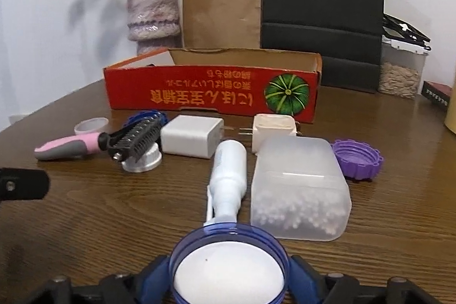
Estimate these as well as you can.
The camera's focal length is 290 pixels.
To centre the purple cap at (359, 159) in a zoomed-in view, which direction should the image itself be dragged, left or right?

left

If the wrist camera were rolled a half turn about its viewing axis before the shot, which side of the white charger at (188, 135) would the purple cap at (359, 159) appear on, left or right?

left

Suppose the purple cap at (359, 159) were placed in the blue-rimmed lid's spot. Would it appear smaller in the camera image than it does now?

no

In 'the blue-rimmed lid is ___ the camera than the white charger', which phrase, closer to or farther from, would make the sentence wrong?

farther from

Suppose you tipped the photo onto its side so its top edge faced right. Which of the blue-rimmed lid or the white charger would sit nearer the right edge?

the white charger

